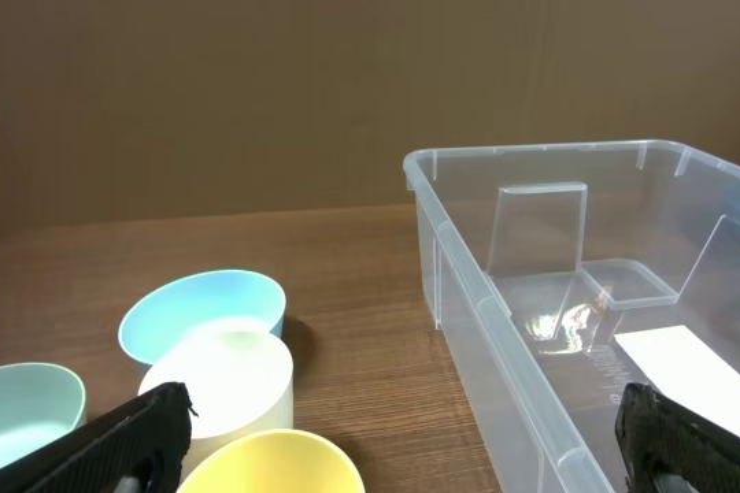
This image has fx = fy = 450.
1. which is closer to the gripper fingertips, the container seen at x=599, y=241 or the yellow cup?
the yellow cup
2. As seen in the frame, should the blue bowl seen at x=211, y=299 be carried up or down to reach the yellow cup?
down
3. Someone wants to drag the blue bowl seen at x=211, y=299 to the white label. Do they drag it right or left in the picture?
right
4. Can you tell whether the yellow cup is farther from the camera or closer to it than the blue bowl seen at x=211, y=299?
closer
